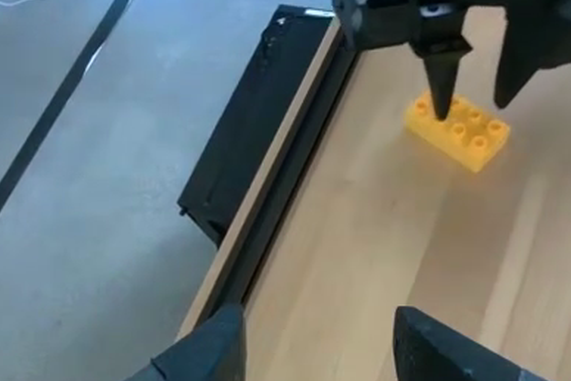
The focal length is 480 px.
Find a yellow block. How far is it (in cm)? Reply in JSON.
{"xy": [471, 136], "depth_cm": 33.1}
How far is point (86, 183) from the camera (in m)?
1.45
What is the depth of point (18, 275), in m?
1.37
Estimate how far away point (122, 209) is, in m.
1.38
